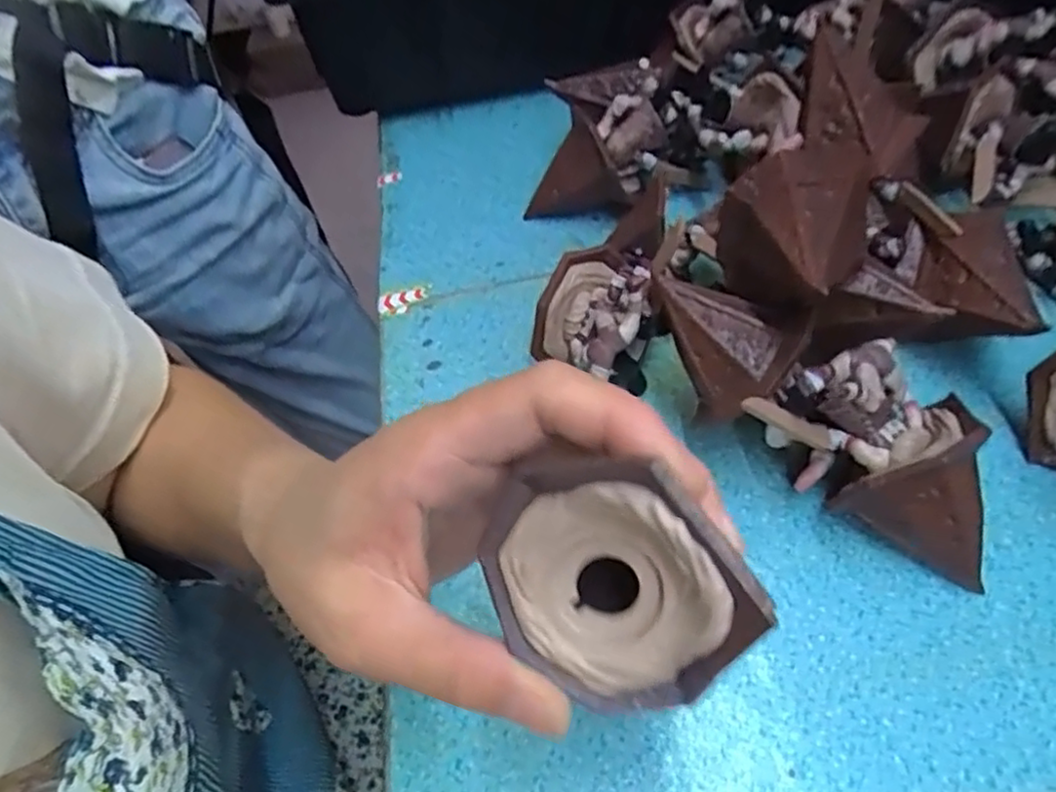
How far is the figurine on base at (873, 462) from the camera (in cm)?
27.3
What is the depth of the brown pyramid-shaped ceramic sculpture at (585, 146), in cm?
41.3
